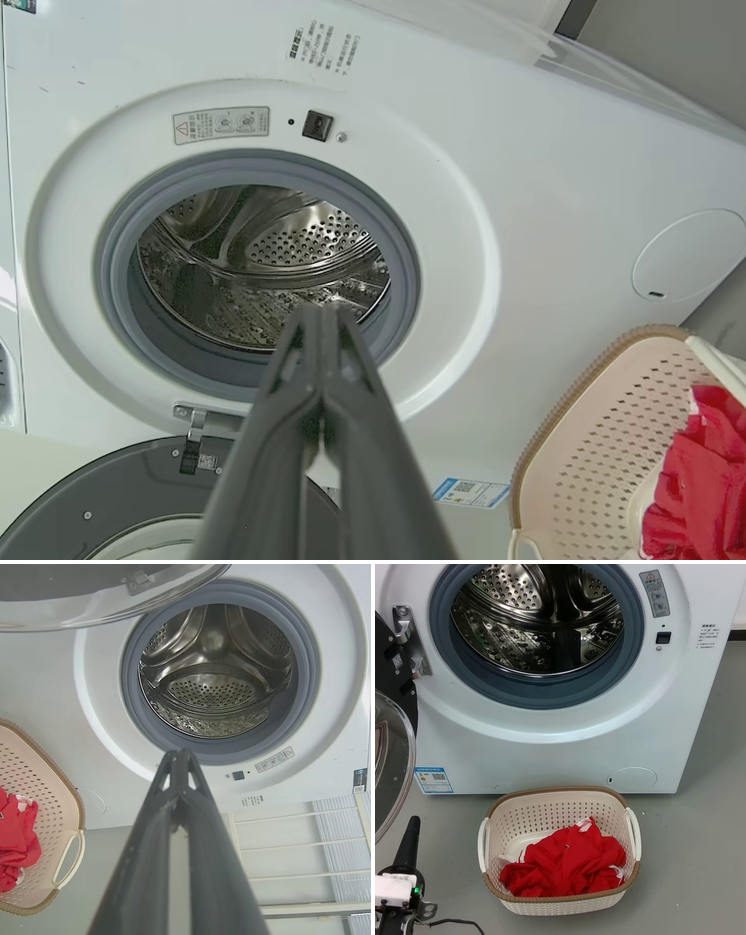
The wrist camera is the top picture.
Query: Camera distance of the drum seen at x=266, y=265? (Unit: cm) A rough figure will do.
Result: 97 cm
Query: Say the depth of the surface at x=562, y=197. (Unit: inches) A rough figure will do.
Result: 19 in
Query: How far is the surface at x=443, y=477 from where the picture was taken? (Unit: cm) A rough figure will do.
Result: 75 cm
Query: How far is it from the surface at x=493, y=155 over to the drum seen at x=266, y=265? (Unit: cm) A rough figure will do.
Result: 61 cm
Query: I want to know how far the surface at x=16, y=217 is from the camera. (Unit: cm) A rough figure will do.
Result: 43 cm
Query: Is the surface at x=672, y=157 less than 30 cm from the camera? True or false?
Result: False
